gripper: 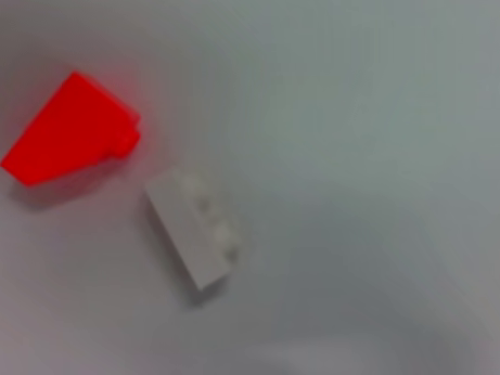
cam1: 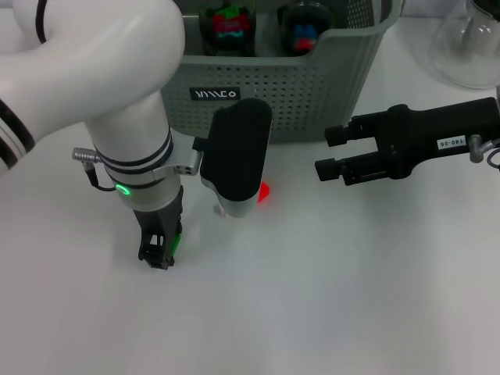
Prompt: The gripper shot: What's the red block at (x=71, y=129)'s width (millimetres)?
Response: 20

